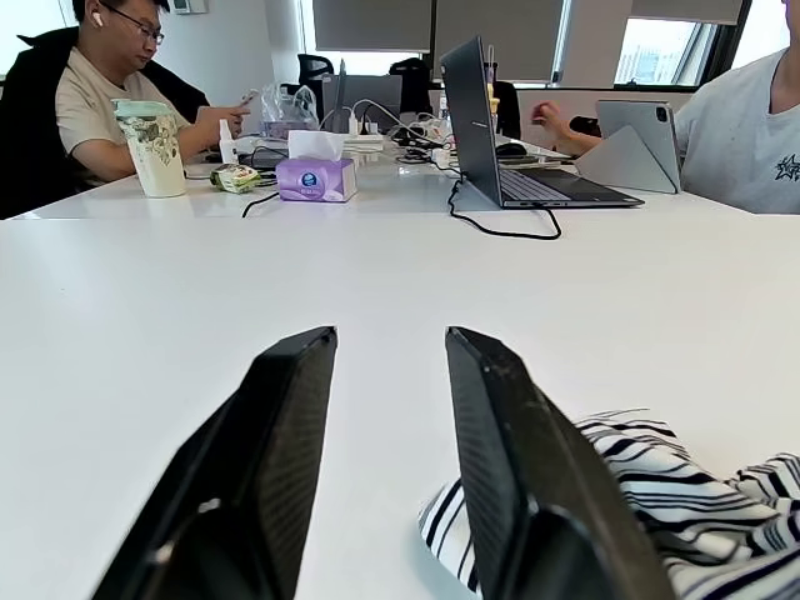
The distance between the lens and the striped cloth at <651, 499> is 0.13 m.
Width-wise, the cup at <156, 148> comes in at 0.08 m.
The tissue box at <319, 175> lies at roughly 0.66 m from the camera.
